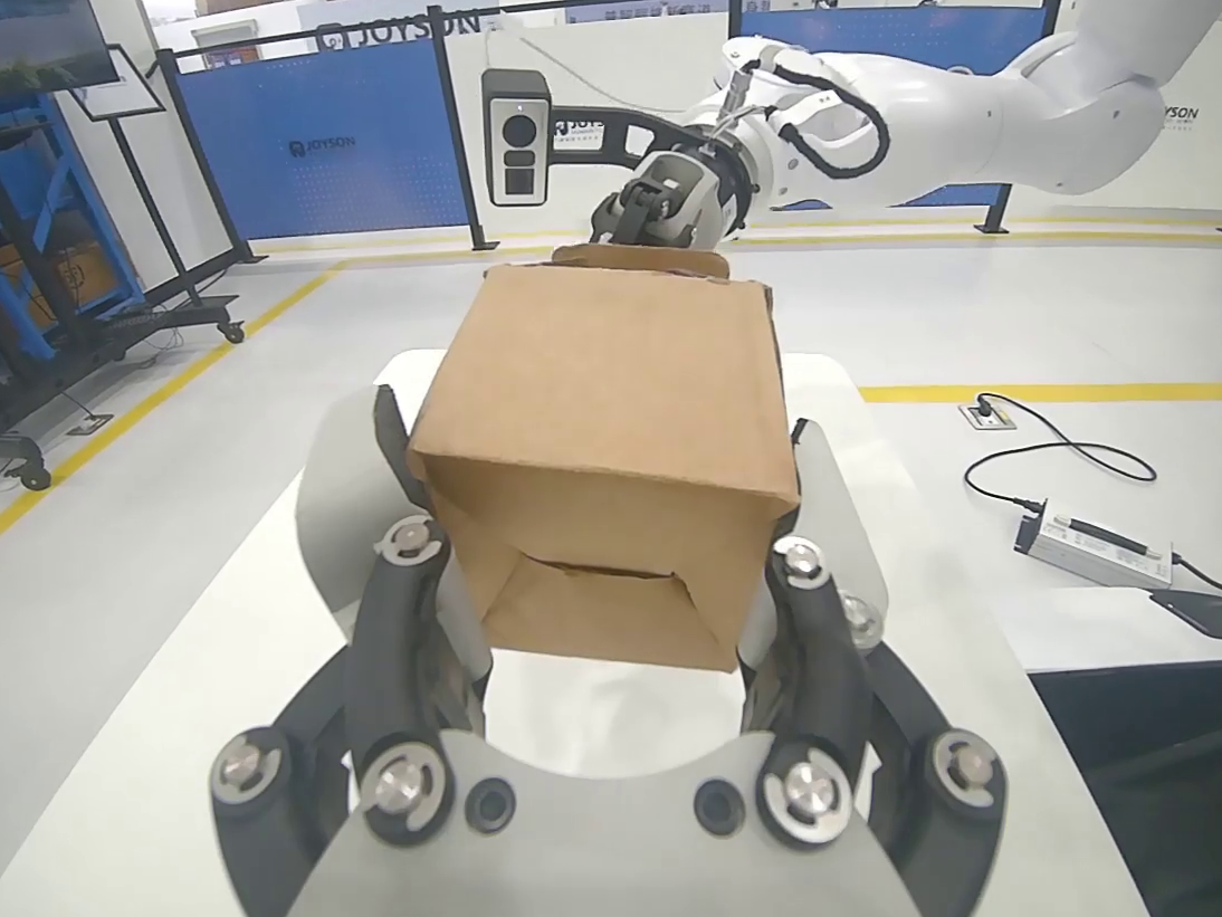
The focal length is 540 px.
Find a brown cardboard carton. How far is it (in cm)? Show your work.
Location: (601, 450)
Opposite edges: (413, 432), (795, 469)
Size in pixels = sqrt((795 - 413)^2 + (469 - 432)^2) = 384 px
Actual size ≈ 7.4 cm
Depth = focal length * actual size / size in pixels = 540 * 7.4 / 384 = 10.4 cm
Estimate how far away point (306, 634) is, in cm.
37.5
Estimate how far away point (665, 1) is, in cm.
241.6
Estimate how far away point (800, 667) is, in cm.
7.5
